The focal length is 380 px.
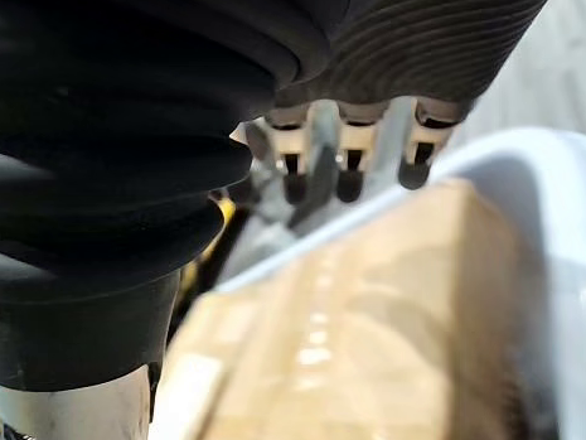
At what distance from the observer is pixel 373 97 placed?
100 millimetres

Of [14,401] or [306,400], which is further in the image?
[306,400]

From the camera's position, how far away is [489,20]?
7.7 centimetres

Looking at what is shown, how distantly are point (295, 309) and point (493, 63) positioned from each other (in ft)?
0.638

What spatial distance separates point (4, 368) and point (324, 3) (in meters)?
0.080

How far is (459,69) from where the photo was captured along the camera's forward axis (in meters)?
0.091

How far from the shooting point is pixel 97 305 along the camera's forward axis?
6.2 centimetres

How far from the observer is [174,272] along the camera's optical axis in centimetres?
7.2

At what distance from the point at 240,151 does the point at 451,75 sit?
2.26 inches

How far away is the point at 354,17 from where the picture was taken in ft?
0.235

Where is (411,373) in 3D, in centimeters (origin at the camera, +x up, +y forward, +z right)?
(-6.7, 16.1, 5.2)

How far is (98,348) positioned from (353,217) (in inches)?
9.44

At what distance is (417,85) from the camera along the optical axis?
9.6 centimetres

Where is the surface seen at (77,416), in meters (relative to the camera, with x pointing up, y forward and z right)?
(-0.038, 0.072, -0.042)

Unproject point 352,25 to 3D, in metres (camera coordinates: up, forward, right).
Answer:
(0.036, 0.074, 0.011)

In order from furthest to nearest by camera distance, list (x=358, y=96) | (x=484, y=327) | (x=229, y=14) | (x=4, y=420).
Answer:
1. (x=484, y=327)
2. (x=358, y=96)
3. (x=4, y=420)
4. (x=229, y=14)

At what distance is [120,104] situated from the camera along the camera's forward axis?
0.163 ft

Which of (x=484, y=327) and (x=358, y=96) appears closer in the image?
(x=358, y=96)

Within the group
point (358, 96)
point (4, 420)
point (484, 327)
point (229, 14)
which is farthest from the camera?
point (484, 327)

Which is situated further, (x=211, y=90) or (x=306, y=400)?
(x=306, y=400)

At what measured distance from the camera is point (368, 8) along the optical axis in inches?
2.79

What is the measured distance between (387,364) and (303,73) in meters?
0.141
